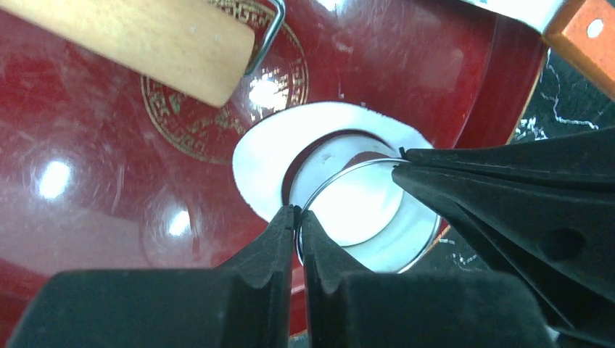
Q: Please compute the straight-line distance between pixel (29, 235) and pixel (149, 41). Measure in cm. A rough figure will do.
A: 11
Q: Please compute the straight-line distance between pixel (373, 124) and pixel (233, 115). Measure in cm. A rough figure will do.
A: 7
Q: Please compute the straight-line distance between pixel (431, 66) and pixel (489, 264). Measure in cm. A rough figure will do.
A: 10
Q: How far from the camera would you say pixel (291, 74) is, in cm? A rough figure will do.
A: 14
Q: So how far away from us is pixel (489, 264) in this picture, in cm? A rough figure will do.
A: 12
Q: Depth to pixel (233, 115), please. Measure in cm. A rough figure will do.
A: 14
Q: camera-to-pixel (29, 235) minus camera-to-pixel (149, 41), in cm? A rough figure will do.
A: 5
Q: Work out how far pixel (431, 66) is from the camera's viewpoint. Measure in cm. A rough figure will do.
A: 16
